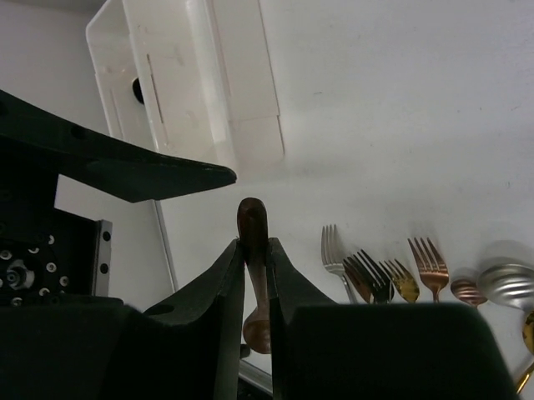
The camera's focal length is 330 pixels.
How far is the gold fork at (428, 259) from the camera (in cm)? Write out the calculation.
Actual size ≈ 5.2 cm
Endpoints: (422, 239), (440, 291)
Size in the image = sqrt((440 - 422)^2 + (291 - 239)^2) = 55 px
Distance from the camera = focal length * actual size / size in the image = 330 * 5.2 / 55 = 31.2 cm
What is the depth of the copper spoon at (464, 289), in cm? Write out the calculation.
Actual size ≈ 2.9 cm
Endpoints: (457, 279), (477, 307)
Size in the image = sqrt((477 - 457)^2 + (307 - 279)^2) = 34 px
Distance from the camera = focal length * actual size / size in the image = 330 * 2.9 / 34 = 28.1 cm
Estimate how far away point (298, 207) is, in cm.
40.9
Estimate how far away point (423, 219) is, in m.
0.308
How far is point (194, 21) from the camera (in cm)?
45.1
